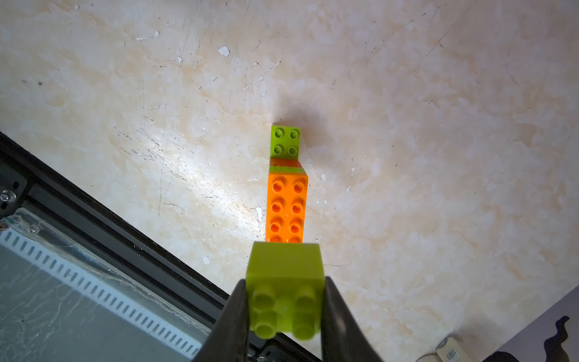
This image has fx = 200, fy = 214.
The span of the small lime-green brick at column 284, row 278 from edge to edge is 32 millimeters.
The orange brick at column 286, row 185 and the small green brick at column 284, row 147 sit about 67 millimeters from each other.
